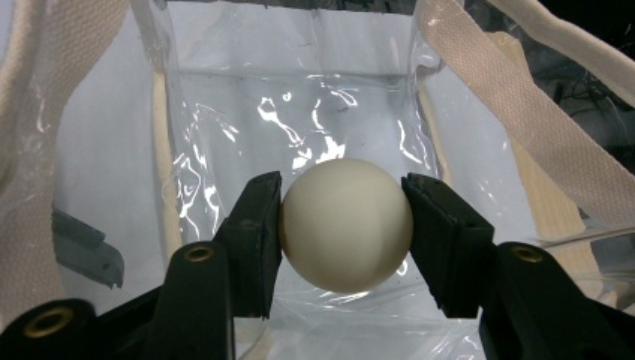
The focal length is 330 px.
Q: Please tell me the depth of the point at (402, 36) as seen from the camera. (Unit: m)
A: 0.340 m
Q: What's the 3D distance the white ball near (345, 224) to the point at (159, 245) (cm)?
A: 19.1 cm
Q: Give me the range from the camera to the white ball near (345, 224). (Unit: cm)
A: 8.3 cm
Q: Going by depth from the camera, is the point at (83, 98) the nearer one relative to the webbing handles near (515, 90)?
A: Nope
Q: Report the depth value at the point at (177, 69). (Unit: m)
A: 0.265 m
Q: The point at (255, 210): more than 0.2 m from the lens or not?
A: Nope
